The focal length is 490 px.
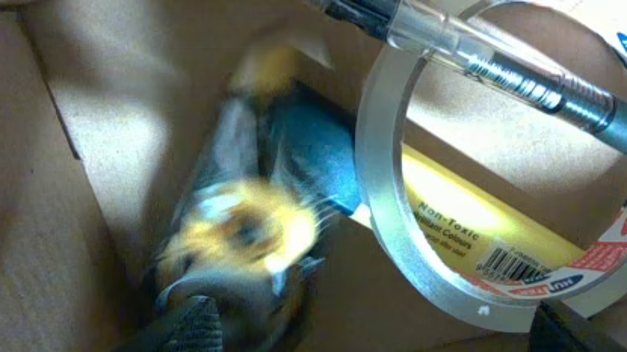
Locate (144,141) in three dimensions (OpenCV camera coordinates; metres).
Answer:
(-0.046, -0.010, 0.142)

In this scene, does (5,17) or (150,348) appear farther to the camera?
(5,17)

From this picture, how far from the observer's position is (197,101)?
0.450 ft

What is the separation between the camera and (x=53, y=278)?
0.414 ft

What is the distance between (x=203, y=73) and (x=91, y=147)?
0.038 m

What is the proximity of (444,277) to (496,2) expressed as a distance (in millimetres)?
69

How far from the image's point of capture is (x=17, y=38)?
13.0 cm

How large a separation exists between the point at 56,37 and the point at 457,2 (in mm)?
102

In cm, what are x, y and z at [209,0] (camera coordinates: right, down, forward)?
(-2.7, -4.5, 12.8)

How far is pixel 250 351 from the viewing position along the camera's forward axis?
0.146m

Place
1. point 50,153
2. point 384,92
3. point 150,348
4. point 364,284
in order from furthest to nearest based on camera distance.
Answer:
point 364,284
point 50,153
point 384,92
point 150,348

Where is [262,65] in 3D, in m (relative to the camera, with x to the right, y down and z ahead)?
(-0.013, -0.030, 0.133)

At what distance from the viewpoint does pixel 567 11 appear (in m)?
0.122

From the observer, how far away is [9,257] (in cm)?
11.5

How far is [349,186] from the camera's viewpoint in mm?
127

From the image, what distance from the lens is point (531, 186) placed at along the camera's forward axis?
0.141 m

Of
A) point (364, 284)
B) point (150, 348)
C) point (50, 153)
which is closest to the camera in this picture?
point (150, 348)

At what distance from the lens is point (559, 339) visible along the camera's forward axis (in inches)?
3.07

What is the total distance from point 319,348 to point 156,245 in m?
0.061

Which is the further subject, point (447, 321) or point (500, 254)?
point (447, 321)

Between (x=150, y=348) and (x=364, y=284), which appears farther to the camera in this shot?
(x=364, y=284)

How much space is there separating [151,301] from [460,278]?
0.292 ft
